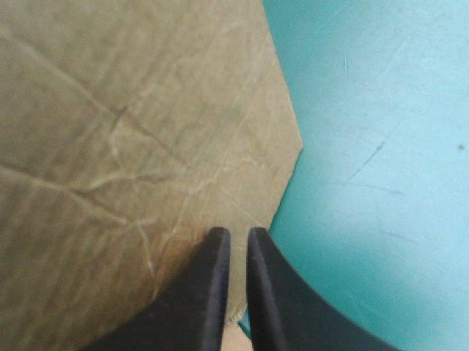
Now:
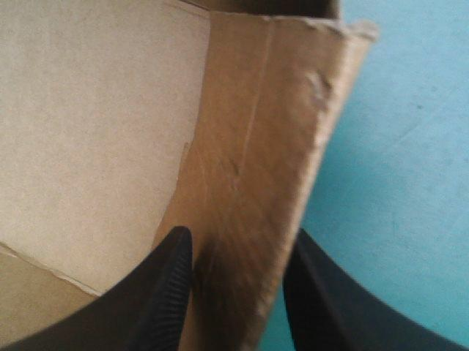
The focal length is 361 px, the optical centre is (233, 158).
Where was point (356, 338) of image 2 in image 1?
on the gripper
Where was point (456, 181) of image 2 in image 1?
[394, 14]
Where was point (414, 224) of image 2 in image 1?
[360, 53]
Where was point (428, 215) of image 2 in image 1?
[372, 44]
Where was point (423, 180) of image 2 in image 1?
[367, 17]
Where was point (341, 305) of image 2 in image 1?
on the gripper
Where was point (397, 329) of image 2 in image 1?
on the gripper
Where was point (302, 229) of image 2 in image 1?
on the gripper
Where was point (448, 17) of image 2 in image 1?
out of view
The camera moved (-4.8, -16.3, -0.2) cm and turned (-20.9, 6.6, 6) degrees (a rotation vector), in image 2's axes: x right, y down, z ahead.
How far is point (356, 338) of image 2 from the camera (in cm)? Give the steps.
Match in image 1: it moves with the camera, so can't triangulate
Depth by eye ≈ 6.3 cm
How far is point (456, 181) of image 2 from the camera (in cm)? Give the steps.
Match in image 1: (394, 14)
Lens distortion: small
Without the rotation = (394, 14) rotated by (20.9, -6.6, -6) degrees = (354, -181)
Parallax in y = -181 - 181 = -362 px
Pixels from centre = -181 - 158 = -339 px
Depth = (focal length × move down - pixels from centre × move ahead) / parallax = (361 × (-16.3) - (-339) × (-0.2)) / (-362) = (-5884.3 - 67.8) / (-362) = -5952.1 / (-362) = 16.4 cm
